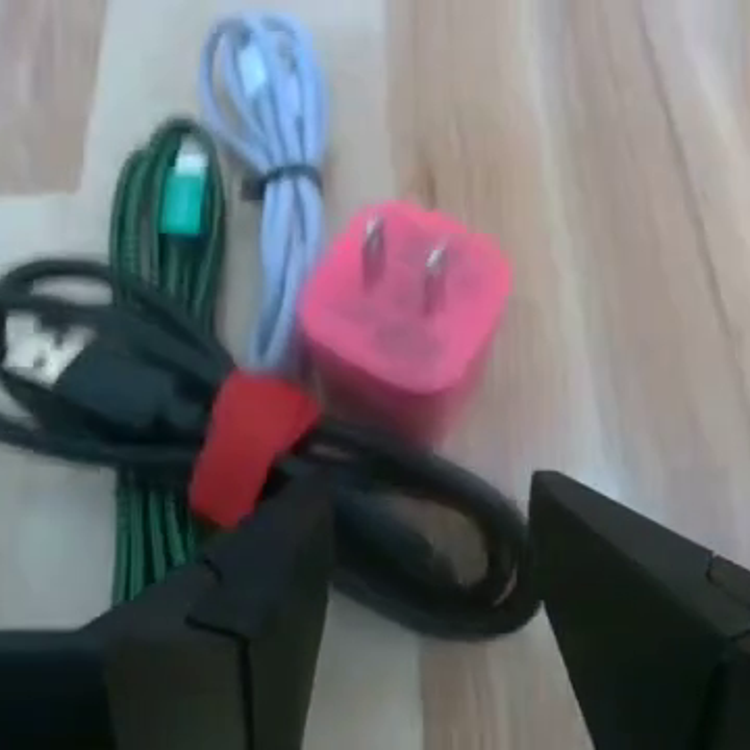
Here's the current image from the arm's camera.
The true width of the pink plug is 36 mm.
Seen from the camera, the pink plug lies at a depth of 127 mm.
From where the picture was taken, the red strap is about 128 mm away.
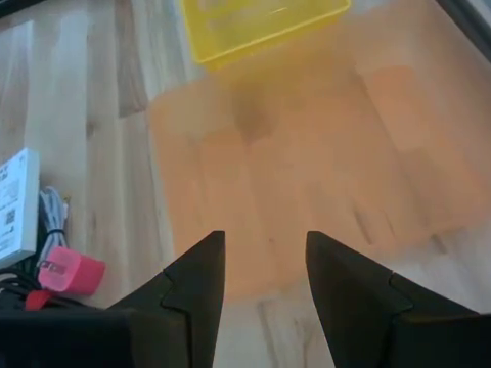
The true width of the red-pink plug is 34 mm.
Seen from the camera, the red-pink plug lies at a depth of 277 mm.
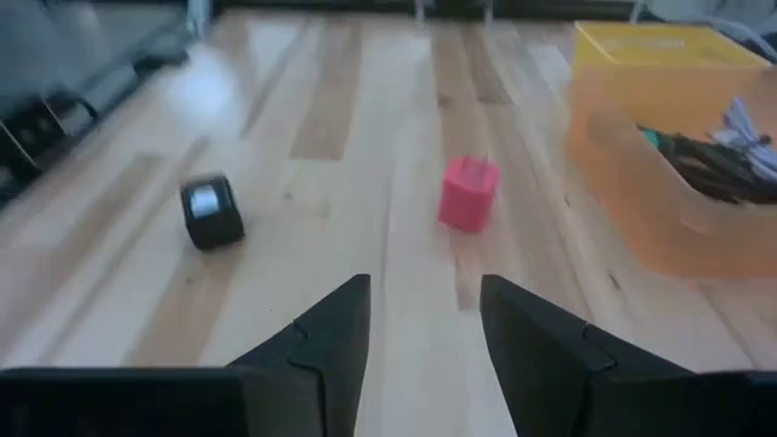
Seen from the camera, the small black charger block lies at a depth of 244 mm.
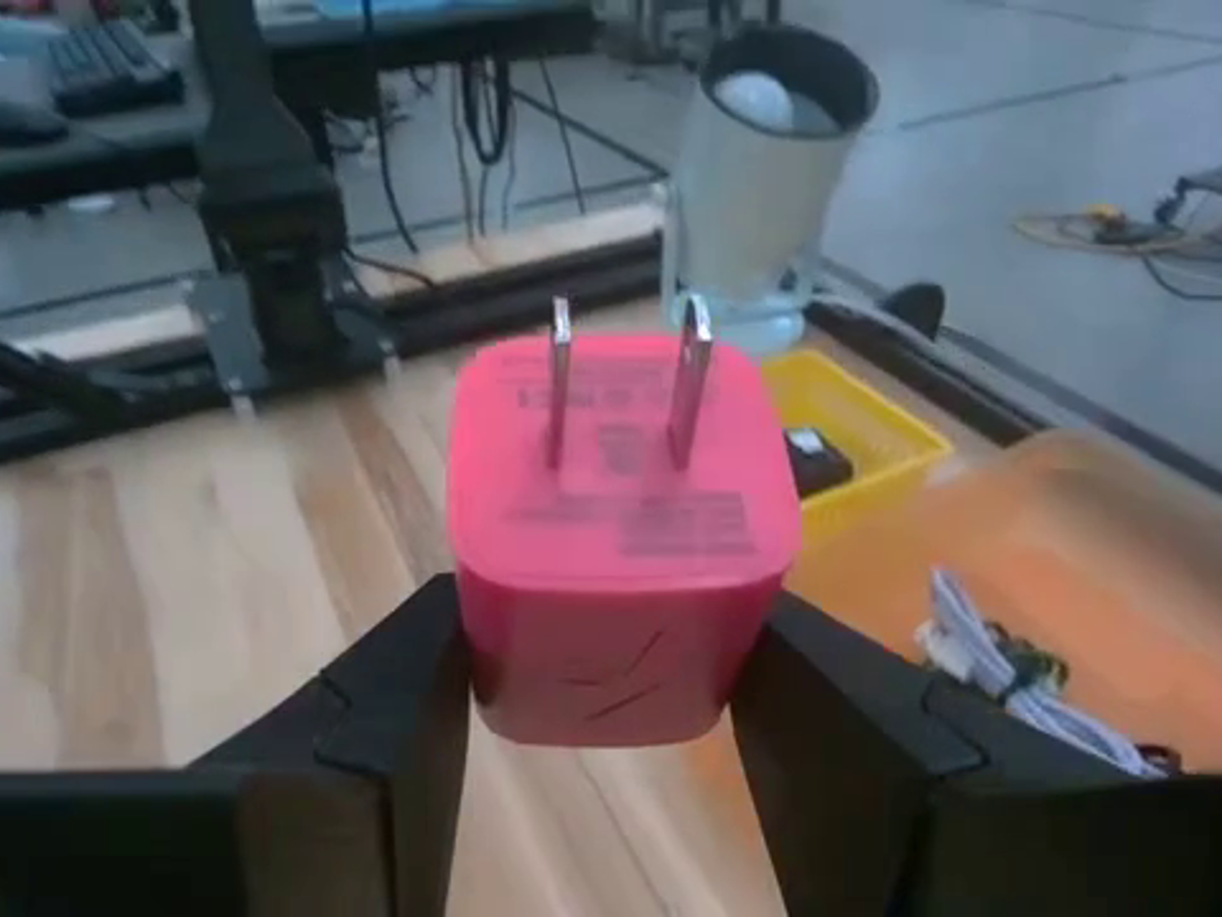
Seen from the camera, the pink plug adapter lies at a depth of 82 mm.
